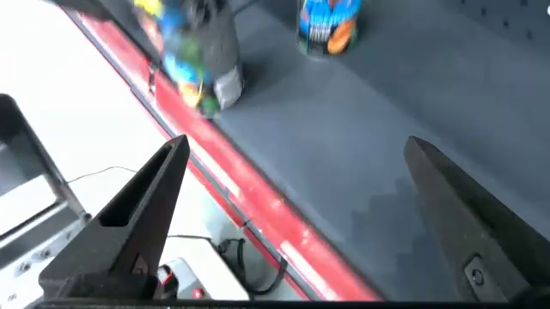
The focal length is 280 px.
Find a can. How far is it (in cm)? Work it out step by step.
Position in the image: (327, 16)
Edge pixels: (297, 27), (357, 27)
Span in pixels = 357 - 297 = 60 px
Actual span ≈ 5.7 cm
Distance from the camera = focal length · actual span / span in pixels = 280 · 5.7 / 60 = 26.6 cm
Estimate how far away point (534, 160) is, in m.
0.24
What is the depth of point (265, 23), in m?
0.33
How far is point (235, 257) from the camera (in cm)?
103.1
